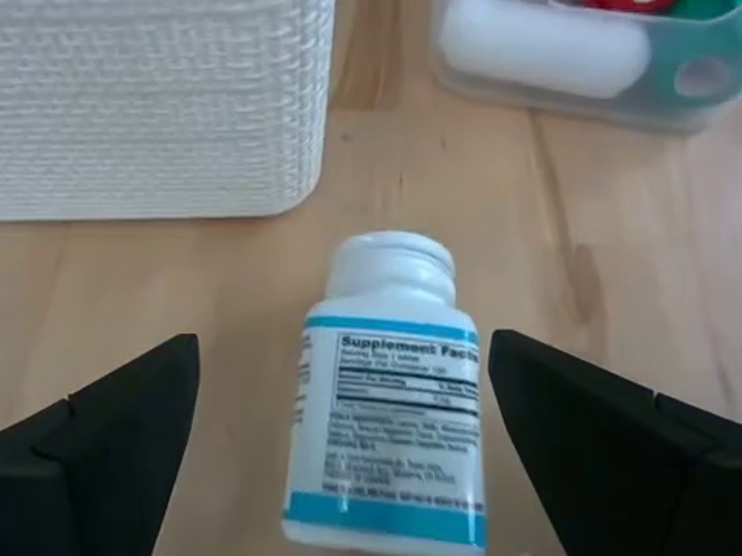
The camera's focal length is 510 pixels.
Q: Seen from the wrist camera, should the robot steer its gripper right or left to retreat from the teal roll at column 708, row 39?
A: left
Q: A speaker who always confuses left and right asks for 'the left one' of the white bottle at column 385, row 470 and the teal roll in this picture. Which do they actually want, the teal roll or the white bottle at column 385, row 470?
A: the teal roll
Q: If the photo is trimmed a little at a time from the top, which of the teal roll or the white bottle at column 385, row 470 gets cut off first?
A: the teal roll
Q: Looking from the bottom of the picture upward, is the teal roll seen earlier than the white bottle at column 385, row 470?
A: no
